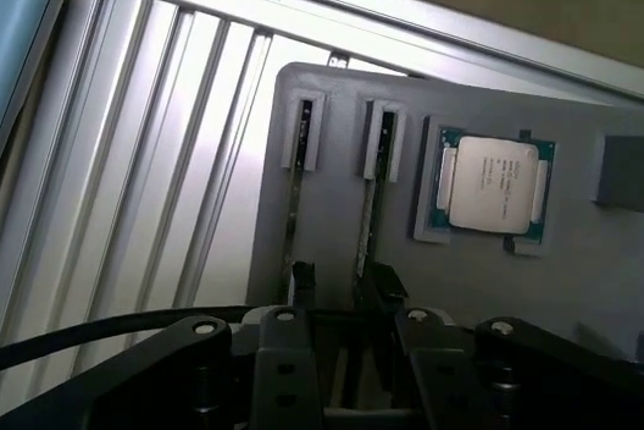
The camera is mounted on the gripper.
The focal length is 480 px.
A grasp on the square silver processor chip requires a jaw opening of about 39 millimeters.
From the lens, the square silver processor chip is about 218 millimeters away.
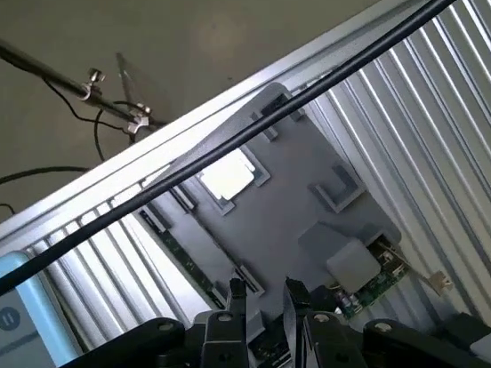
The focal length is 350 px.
A grasp on the square silver processor requires a jaw opening of about 28 millimeters.
From the lens, the square silver processor is about 230 millimeters away.
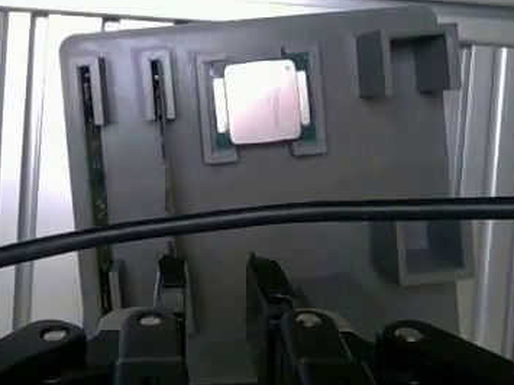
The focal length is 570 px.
From the lens, the square silver processor is about 298 millimeters away.
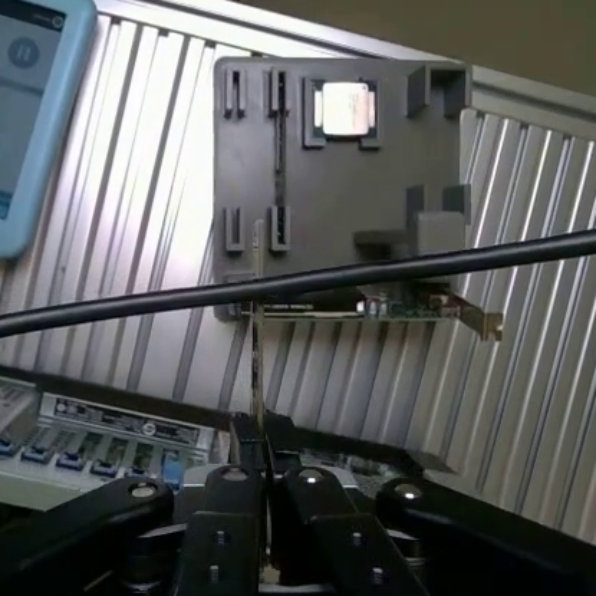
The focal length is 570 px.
From the lens, the square silver processor is about 456 millimeters away.
